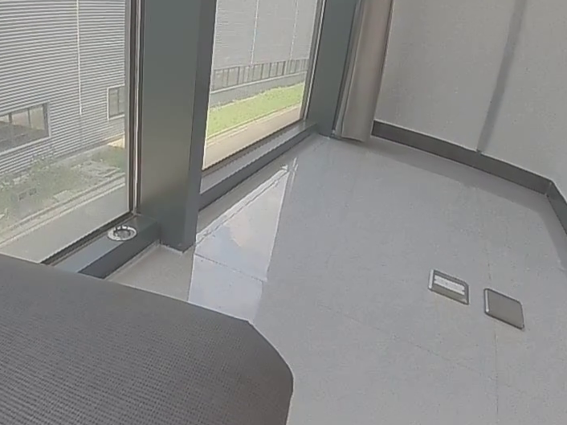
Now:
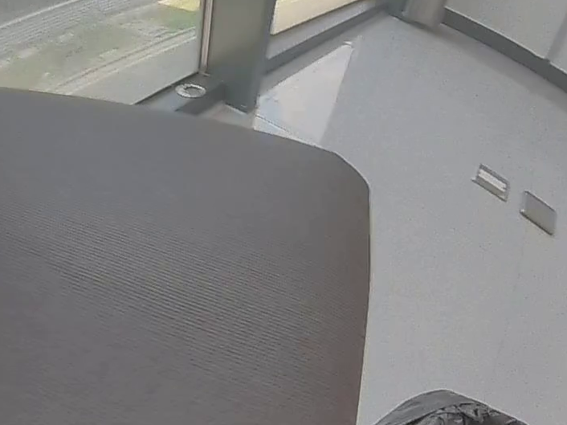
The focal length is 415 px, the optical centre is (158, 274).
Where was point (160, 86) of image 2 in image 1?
[90, 229]
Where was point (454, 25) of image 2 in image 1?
[384, 135]
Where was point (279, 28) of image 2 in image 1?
[211, 161]
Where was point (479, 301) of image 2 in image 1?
[464, 424]
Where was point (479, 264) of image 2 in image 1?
[455, 382]
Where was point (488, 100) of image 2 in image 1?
[430, 202]
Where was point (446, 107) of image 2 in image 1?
[390, 217]
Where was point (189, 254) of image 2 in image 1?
out of view
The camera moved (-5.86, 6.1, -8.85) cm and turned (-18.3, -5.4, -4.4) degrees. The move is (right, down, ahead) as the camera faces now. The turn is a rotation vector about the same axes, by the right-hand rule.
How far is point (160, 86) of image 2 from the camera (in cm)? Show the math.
Match in image 1: (90, 229)
Lens distortion: too large to triangulate
Depth ~ 100.7 cm
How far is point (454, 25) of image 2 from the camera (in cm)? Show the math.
Match in image 1: (384, 135)
Lens distortion: too large to triangulate
Depth ~ 169.8 cm
